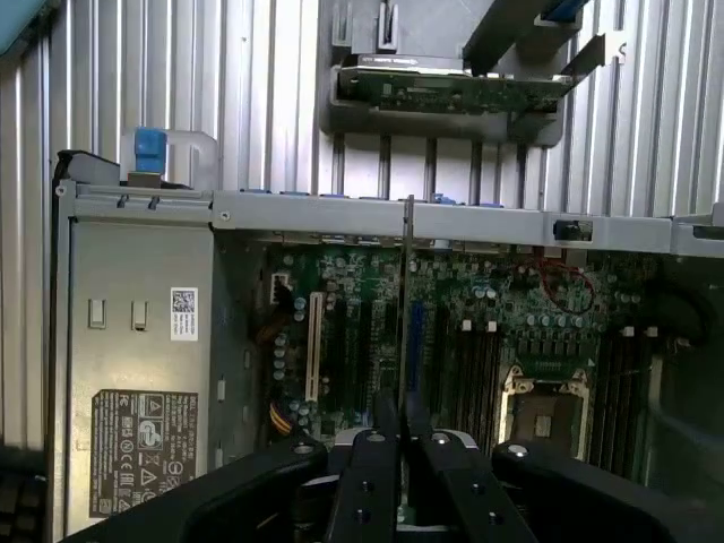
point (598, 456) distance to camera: 15.1 in
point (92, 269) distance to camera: 8.2 in
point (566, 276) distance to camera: 14.7 in
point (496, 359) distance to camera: 14.6 in
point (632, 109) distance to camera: 15.3 in
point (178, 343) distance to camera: 8.4 in
